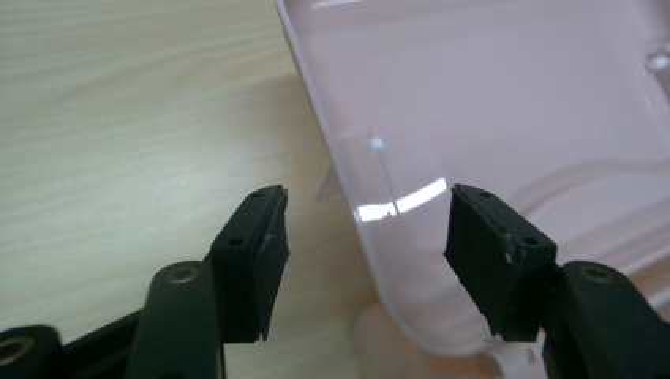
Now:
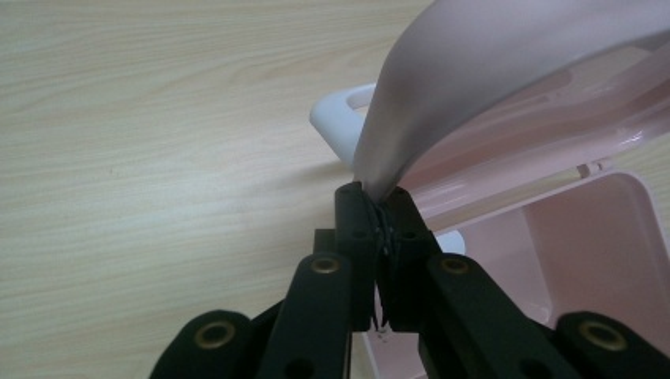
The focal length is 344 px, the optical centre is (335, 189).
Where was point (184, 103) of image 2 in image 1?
[103, 120]
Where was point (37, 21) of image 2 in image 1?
out of view
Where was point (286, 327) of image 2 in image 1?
on the gripper
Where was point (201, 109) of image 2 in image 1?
[132, 128]
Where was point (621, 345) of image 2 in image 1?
on the gripper
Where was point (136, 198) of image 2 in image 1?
[28, 277]
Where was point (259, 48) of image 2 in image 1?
[219, 33]
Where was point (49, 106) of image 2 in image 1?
out of view
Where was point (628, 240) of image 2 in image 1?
out of view
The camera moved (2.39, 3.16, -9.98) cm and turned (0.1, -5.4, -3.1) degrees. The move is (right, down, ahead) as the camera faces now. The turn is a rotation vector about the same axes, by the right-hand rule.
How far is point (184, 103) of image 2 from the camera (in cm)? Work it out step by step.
Same point in image 1: (103, 120)
Lens distortion: small
Without the rotation = (103, 120) rotated by (-0.1, 5.4, 3.1) degrees = (151, 114)
Parallax in x = 151 - 184 = -33 px
Pixels from centre = 151 - 335 = -184 px
Depth = (focal length · move right - pixels from centre · move ahead) / parallax = (344 · 2.39 - (-184) · (-9.98)) / (-33) = (822.16 - 1836.32) / (-33) = -1014.16 / (-33) = 30.7 cm
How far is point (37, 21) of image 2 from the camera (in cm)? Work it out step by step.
Same point in image 1: out of view, so can't triangulate
Estimated depth ≈ 29.2 cm
